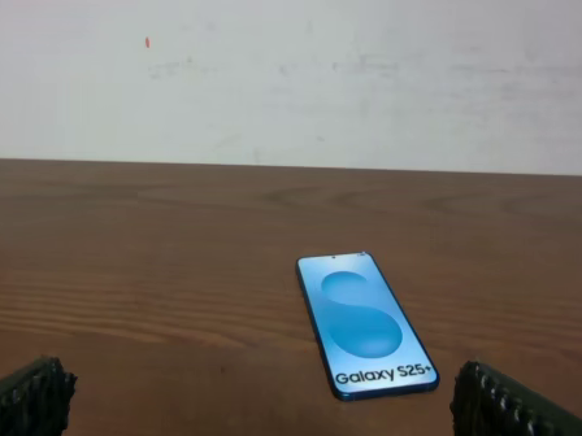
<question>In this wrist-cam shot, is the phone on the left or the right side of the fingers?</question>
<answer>Looks like right.</answer>
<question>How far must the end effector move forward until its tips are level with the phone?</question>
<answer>Roughly 6.6 inches.</answer>
